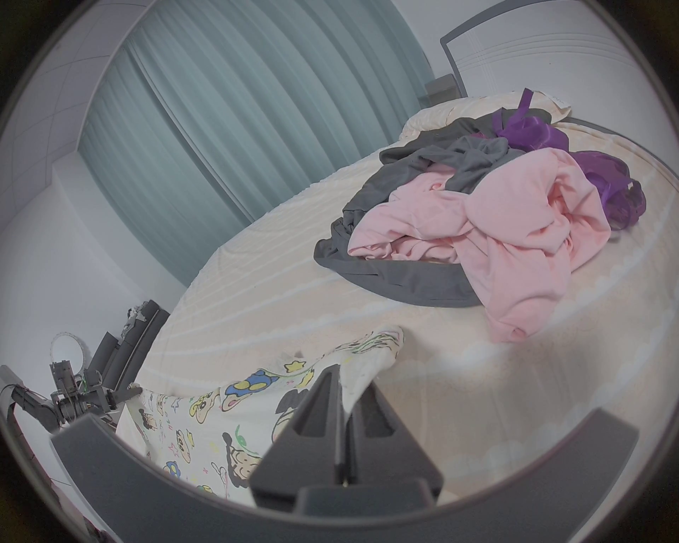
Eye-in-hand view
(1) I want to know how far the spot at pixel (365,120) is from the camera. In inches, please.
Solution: About 39.1 inches.
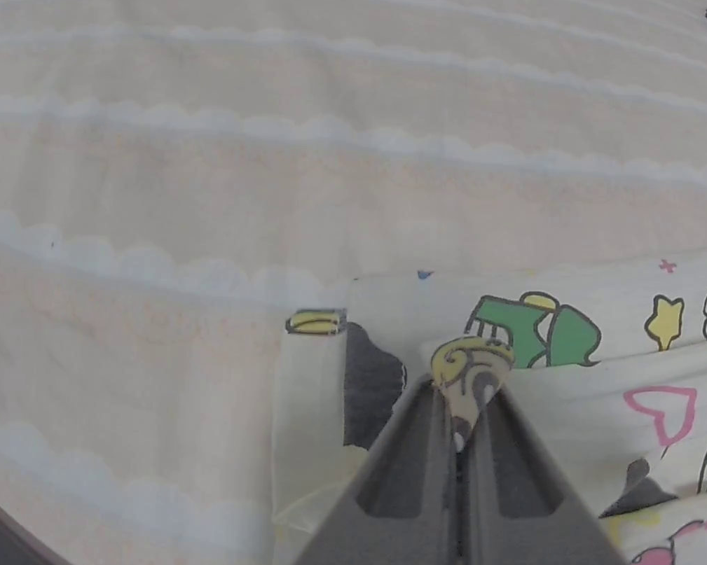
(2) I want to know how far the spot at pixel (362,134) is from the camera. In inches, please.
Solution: About 6.3 inches.
